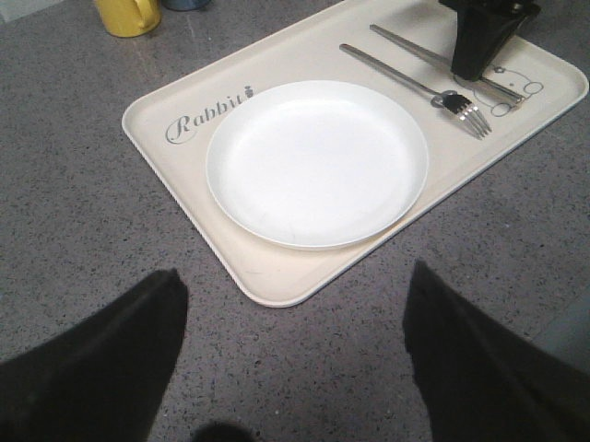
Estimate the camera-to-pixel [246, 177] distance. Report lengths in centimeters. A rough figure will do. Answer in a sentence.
Relative to the camera, pixel [246, 177] sits at a depth of 39 centimeters.
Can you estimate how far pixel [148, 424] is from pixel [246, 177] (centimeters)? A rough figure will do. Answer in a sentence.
Going straight from pixel [246, 177] to pixel [148, 424] covers 30 centimeters.
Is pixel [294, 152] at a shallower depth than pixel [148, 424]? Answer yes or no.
no
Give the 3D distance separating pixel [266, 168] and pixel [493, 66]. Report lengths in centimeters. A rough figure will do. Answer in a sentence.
The Euclidean distance from pixel [266, 168] to pixel [493, 66] measures 25 centimeters.
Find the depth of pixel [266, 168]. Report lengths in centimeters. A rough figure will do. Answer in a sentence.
From where the picture was taken, pixel [266, 168] is about 39 centimeters away.
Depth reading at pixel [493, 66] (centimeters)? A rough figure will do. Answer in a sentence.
The depth of pixel [493, 66] is 45 centimeters.
